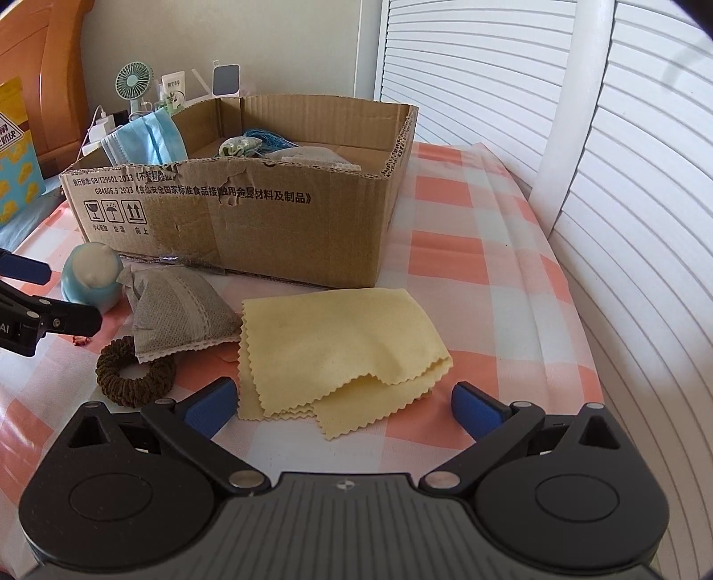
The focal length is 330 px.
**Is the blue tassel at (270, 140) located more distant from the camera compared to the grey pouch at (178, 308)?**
yes

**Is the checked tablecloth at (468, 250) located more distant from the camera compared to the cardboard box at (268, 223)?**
yes

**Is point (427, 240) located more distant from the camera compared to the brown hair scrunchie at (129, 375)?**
yes

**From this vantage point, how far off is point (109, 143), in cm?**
18.6 cm

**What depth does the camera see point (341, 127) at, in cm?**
34.9 cm

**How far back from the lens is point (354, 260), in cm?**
17.7 cm

